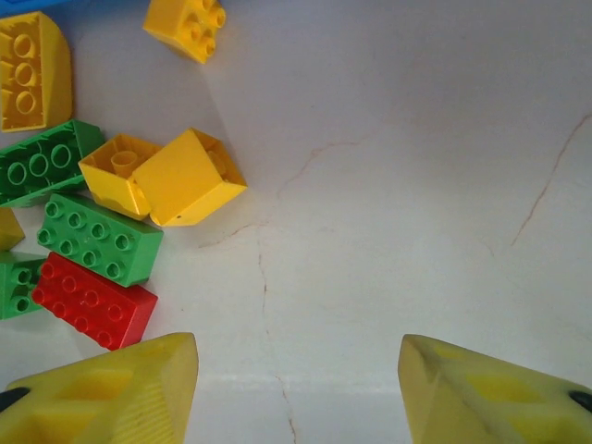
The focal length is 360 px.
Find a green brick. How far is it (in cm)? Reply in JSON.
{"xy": [116, 245], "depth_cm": 18.9}
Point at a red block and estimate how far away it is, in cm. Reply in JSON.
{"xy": [112, 314], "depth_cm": 19.2}
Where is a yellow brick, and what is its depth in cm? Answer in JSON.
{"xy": [191, 176], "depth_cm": 16.8}
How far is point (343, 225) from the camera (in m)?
0.18
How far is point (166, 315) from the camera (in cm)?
20.8
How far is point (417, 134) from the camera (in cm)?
17.5
